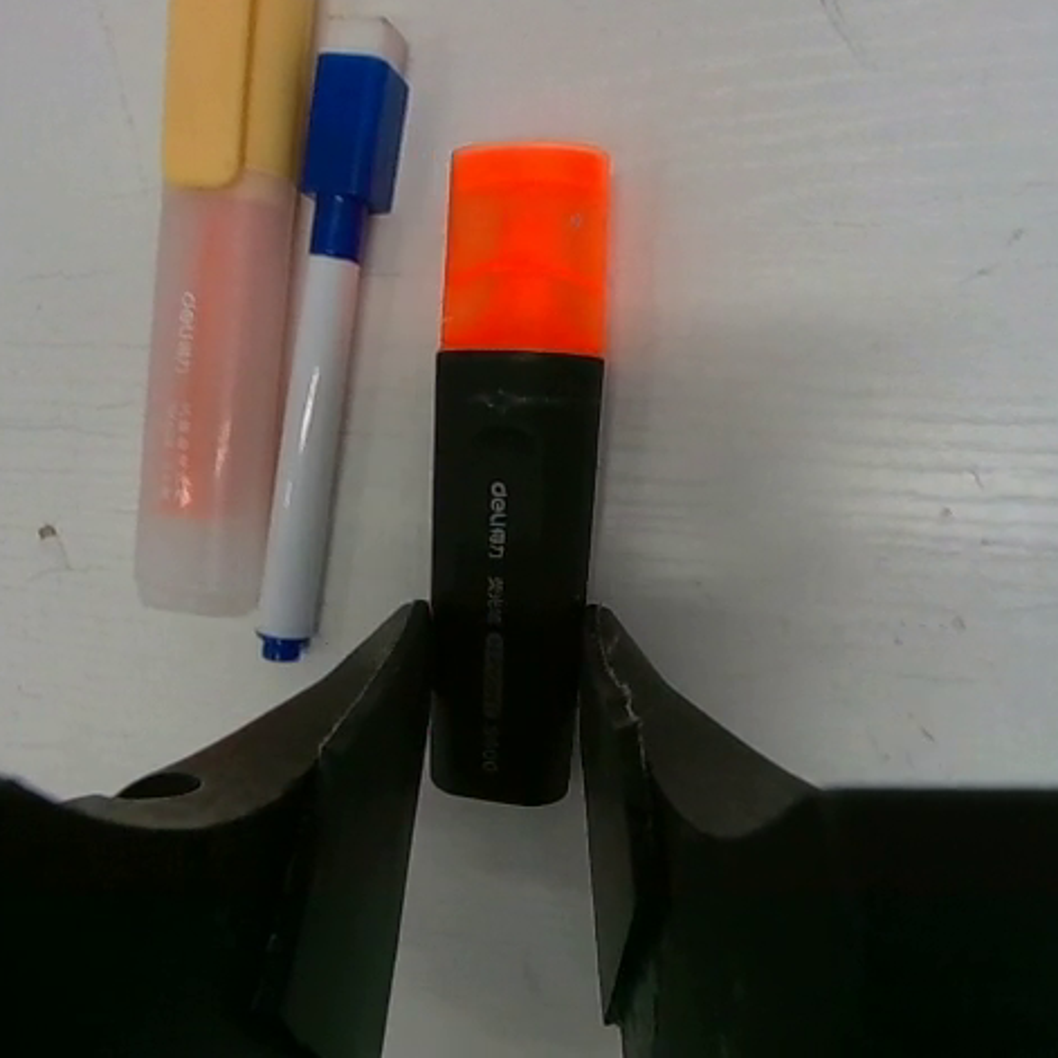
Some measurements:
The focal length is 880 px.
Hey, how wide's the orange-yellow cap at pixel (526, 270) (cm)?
2.5 cm
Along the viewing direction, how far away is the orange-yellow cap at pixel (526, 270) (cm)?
13.2 cm
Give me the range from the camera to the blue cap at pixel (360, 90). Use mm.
142 mm
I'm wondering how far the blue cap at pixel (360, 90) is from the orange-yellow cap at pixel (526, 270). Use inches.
1.7 in
